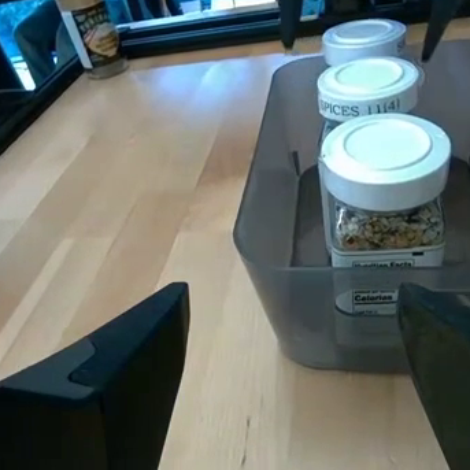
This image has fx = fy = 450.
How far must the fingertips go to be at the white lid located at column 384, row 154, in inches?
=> 2.9 inches
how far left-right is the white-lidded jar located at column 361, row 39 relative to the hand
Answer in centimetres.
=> 5.2 centimetres right
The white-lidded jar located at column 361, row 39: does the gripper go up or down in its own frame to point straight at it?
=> up
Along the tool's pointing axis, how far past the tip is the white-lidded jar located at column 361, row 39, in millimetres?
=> 156 millimetres
